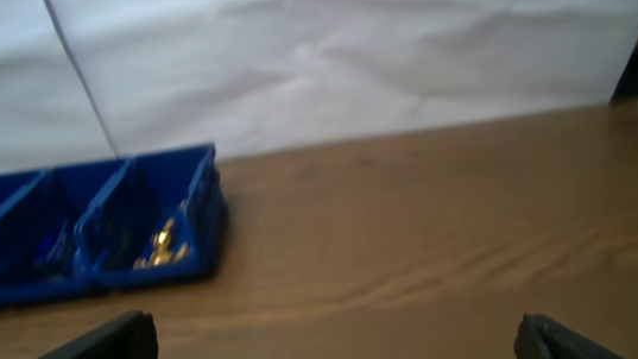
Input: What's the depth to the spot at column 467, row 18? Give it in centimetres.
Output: ~48.7 cm
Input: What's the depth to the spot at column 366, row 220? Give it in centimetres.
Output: ~39.9 cm
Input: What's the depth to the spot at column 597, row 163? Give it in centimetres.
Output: ~41.9 cm
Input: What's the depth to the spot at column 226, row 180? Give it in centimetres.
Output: ~51.4 cm
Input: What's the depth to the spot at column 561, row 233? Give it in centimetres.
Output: ~33.7 cm
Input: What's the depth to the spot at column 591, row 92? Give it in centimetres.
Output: ~53.5 cm
